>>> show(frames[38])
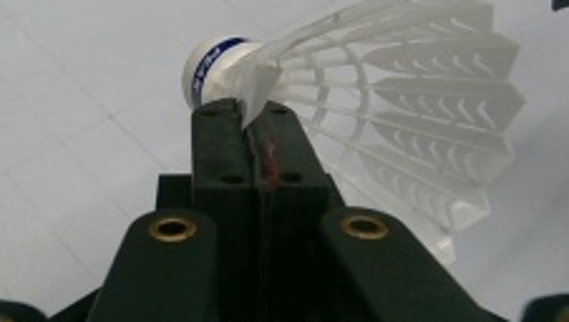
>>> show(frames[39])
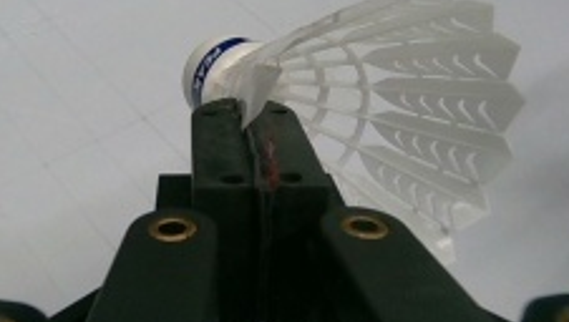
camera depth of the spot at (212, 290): 2.7in
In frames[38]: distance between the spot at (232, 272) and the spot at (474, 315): 1.5in
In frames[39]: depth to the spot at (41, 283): 8.6in
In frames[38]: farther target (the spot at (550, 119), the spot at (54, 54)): the spot at (550, 119)
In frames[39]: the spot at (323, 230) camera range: 3.1in
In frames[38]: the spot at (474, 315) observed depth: 2.5in
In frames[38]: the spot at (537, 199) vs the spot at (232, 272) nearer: the spot at (232, 272)
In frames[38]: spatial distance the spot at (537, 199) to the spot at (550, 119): 2.6in
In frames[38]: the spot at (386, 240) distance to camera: 3.1in
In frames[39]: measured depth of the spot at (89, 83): 11.8in
